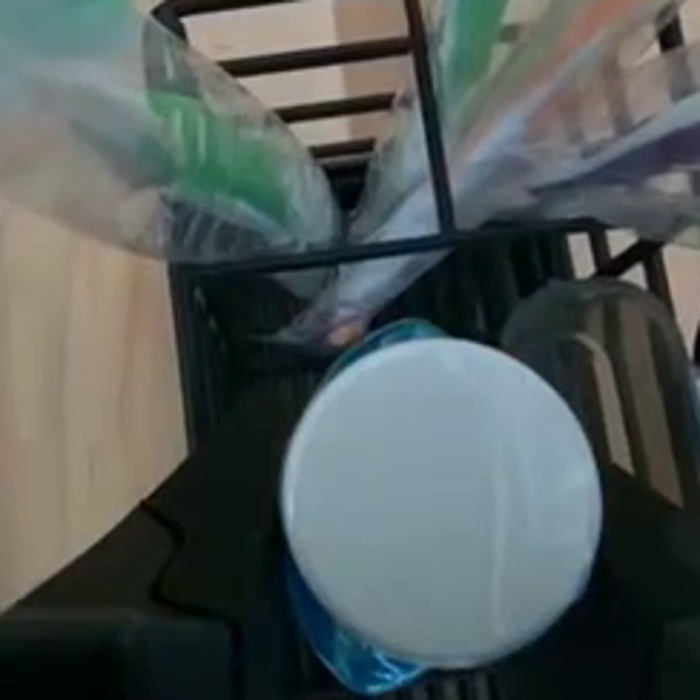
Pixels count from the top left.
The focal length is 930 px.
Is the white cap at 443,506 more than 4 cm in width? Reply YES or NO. NO
